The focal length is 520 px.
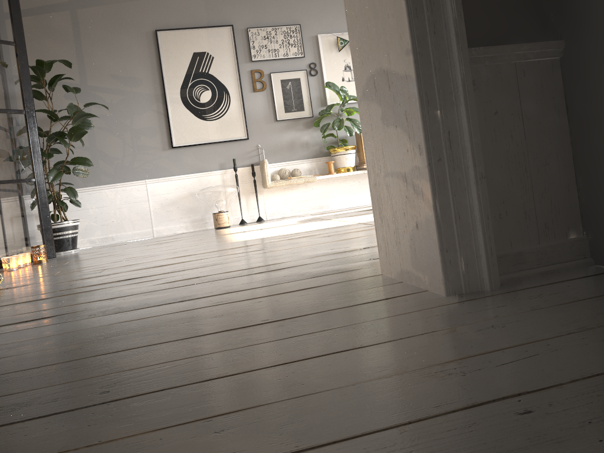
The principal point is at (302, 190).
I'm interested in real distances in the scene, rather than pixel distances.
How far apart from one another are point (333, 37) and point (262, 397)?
5.44 meters

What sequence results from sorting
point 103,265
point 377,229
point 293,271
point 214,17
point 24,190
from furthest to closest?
point 214,17 → point 24,190 → point 103,265 → point 293,271 → point 377,229

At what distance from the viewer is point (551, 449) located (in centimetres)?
55

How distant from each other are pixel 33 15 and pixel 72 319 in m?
4.58

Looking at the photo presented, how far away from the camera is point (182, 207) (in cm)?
544

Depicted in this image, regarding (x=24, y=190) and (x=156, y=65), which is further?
(x=156, y=65)

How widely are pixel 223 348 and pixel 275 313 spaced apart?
0.84 ft

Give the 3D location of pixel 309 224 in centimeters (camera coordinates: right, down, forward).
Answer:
(6, 27, 417)

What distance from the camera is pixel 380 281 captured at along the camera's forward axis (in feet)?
5.10

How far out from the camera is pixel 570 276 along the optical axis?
1286 millimetres

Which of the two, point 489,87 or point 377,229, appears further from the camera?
point 377,229

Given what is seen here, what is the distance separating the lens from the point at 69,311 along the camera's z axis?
1.78m

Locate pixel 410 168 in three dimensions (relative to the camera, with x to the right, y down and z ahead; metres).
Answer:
(0.28, -0.06, 1.34)

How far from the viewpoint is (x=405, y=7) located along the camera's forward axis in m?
1.25

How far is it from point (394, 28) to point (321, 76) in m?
4.57

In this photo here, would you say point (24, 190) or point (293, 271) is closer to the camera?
point (293, 271)

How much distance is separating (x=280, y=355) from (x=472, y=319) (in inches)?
15.4

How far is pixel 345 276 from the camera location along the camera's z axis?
170cm

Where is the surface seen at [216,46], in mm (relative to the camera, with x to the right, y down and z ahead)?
(-910, -1526, 5534)

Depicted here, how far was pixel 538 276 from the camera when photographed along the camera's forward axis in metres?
1.33

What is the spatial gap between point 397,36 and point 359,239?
1.50m

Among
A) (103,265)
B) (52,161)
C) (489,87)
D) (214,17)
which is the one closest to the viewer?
(489,87)

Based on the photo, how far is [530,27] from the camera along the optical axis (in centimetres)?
137
